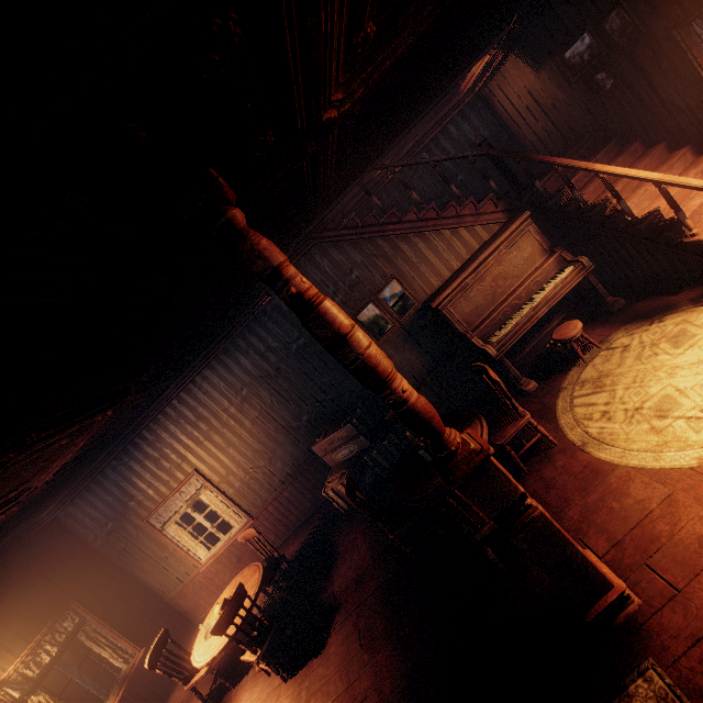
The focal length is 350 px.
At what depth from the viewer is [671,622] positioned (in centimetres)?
228

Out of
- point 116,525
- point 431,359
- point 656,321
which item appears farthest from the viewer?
point 116,525

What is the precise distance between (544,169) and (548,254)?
1.85m

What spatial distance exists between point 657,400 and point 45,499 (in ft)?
28.7

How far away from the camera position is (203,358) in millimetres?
6930

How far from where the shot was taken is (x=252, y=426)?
23.8 ft

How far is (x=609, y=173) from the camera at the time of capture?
13.8 feet

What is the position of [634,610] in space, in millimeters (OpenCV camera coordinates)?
(1972, 1804, 2451)

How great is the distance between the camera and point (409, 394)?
87.3 inches

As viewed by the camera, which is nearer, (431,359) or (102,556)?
(431,359)

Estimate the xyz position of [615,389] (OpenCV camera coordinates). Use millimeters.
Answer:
(2993, 429, 3982)

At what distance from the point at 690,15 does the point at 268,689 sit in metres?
9.12

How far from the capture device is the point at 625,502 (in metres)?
3.03

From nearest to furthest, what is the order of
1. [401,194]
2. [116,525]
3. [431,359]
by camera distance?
1. [431,359]
2. [401,194]
3. [116,525]

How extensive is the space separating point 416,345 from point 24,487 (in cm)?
557

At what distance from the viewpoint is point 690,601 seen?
2.28 meters

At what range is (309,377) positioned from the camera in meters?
7.21

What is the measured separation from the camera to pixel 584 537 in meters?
3.06

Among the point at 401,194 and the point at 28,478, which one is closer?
the point at 28,478

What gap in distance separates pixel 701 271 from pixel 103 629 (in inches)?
423

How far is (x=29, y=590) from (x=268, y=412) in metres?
4.86

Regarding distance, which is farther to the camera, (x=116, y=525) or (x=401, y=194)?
(x=116, y=525)

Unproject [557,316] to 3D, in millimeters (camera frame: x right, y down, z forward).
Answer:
(3227, -542, 5508)
